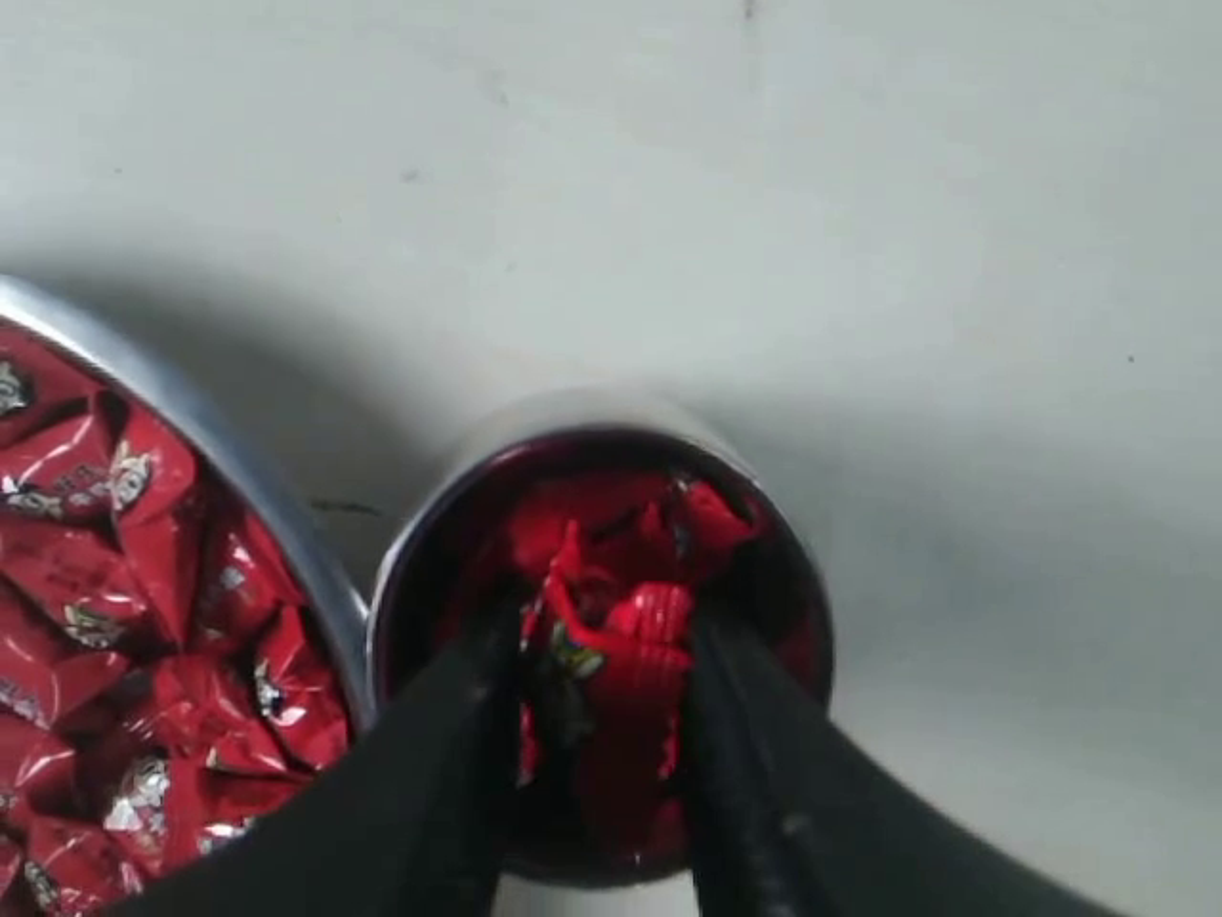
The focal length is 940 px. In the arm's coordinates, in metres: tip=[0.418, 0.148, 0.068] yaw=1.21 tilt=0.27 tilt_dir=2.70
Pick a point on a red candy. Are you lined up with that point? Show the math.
Red candy: pixel (52, 472)
Where the gripper would land: (604, 669)
Error right in the image ≈ -0.104 m
Error up in the image ≈ 0.013 m
Image right, in the arm's axes = (cos(yaw), sin(yaw)) = (cos(1.21), sin(1.21)) = (0.353, 0.936)
Image up, in the arm's axes = (-sin(yaw), cos(yaw)) = (-0.936, 0.353)
Move = error right × image right + error up × image up = -0.104 × (0.353, 0.936) + 0.013 × (-0.936, 0.353) = (-0.049, -0.093) m
Goal = tip + move = (0.418, 0.148) + (-0.049, -0.093) = (0.369, 0.055) m
Length of the move = √((-0.049)² + (-0.093)²) = 0.105 m
Lined up (within 0.02 m)? 0.105 ≥ 0.02, so no
